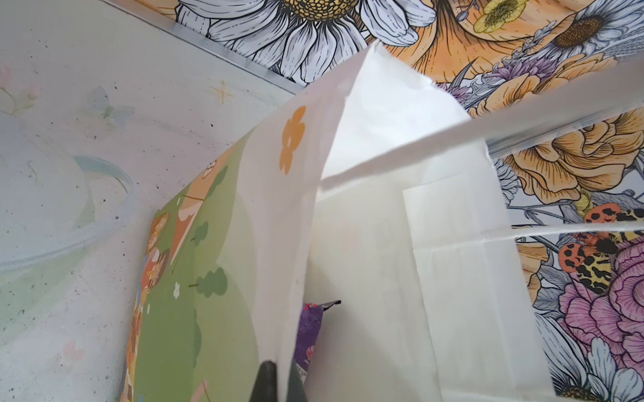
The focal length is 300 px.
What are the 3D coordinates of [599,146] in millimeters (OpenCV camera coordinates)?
(519, -95, 662)

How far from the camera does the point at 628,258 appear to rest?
0.606 metres

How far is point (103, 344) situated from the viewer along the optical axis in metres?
0.238

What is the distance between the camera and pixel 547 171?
2.336 feet

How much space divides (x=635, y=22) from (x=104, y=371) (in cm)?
78.1

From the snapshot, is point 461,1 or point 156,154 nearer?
point 156,154

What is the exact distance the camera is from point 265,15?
1.352 ft

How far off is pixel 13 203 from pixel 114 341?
5.47 inches

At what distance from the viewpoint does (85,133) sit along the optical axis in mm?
272

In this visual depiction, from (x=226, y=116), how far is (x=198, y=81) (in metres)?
0.054

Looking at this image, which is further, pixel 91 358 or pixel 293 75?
pixel 293 75

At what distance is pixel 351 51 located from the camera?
48.7 cm

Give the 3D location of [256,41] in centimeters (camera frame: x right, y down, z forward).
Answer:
(-10.0, -22.3, 44.8)

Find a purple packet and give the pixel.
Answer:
(309, 334)

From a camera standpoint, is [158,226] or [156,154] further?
[156,154]

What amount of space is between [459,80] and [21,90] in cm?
61.9

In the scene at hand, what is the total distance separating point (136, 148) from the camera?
30.2 cm

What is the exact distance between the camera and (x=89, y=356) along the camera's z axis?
0.751 ft
